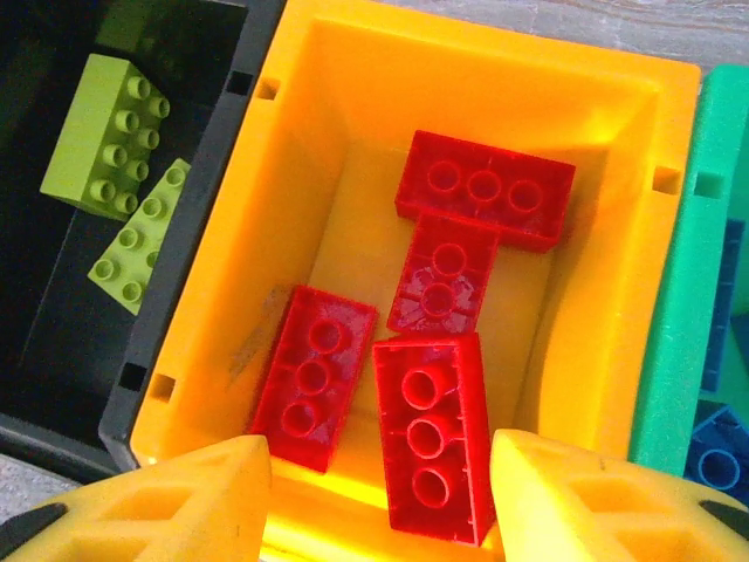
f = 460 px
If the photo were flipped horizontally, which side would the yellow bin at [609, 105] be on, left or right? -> Left
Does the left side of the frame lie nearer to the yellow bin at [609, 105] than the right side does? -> No
